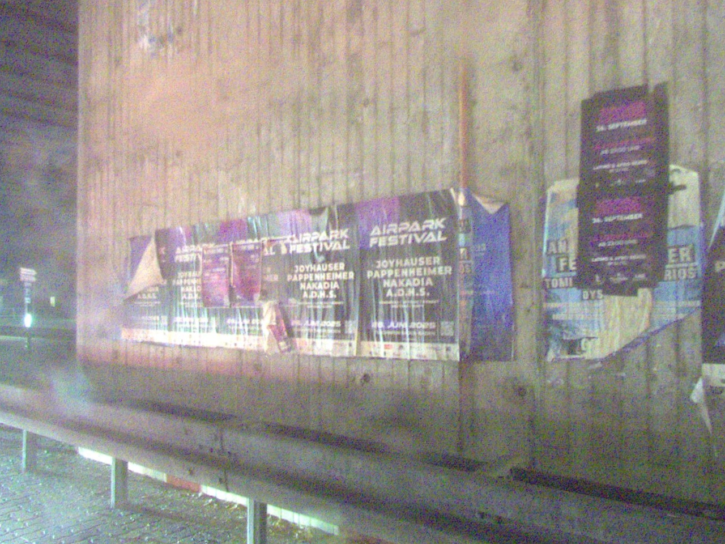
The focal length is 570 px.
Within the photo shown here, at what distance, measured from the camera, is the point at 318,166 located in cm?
334

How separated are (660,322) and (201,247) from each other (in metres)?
2.78

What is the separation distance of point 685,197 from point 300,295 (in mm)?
1959

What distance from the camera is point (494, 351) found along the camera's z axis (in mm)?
2703

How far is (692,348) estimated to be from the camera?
7.46 ft

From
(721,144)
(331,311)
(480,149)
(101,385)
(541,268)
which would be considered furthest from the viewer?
(101,385)

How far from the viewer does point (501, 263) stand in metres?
2.78

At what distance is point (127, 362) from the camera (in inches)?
170

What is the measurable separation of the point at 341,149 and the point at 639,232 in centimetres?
160

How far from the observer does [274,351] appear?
3.40 metres

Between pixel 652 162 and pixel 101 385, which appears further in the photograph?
pixel 101 385

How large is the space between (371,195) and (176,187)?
1.75 m

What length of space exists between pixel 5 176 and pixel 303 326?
50.9ft

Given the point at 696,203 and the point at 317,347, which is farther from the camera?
the point at 317,347

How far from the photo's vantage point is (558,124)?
2591mm

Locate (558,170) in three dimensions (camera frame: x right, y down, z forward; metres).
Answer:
(0.85, -0.43, 2.58)

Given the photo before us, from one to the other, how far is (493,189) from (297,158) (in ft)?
4.00

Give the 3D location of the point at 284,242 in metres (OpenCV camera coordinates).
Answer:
(-0.48, -0.17, 3.43)

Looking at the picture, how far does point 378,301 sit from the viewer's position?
3.05 m

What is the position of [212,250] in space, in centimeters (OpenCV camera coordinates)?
(-104, -15, 383)

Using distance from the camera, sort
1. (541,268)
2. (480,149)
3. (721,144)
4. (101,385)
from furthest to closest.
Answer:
(101,385), (480,149), (541,268), (721,144)

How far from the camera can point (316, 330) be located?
3.25m

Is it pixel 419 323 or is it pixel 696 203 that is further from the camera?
pixel 419 323
